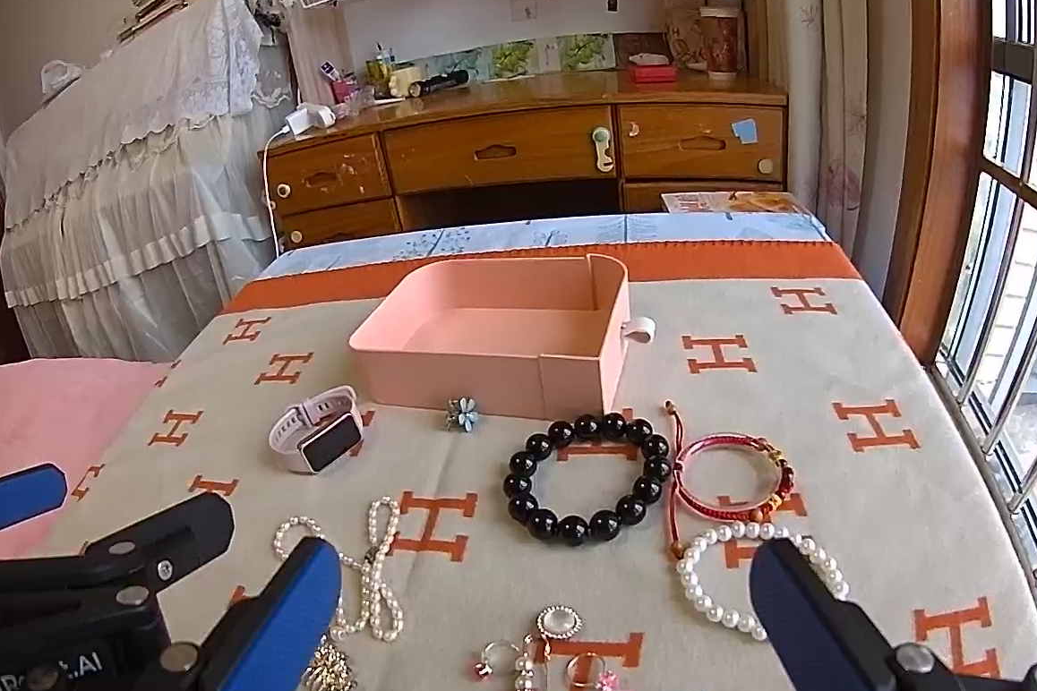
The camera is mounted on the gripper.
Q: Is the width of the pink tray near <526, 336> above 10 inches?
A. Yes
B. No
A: B.
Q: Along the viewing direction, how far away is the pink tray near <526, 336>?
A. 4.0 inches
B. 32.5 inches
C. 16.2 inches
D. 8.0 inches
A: C.
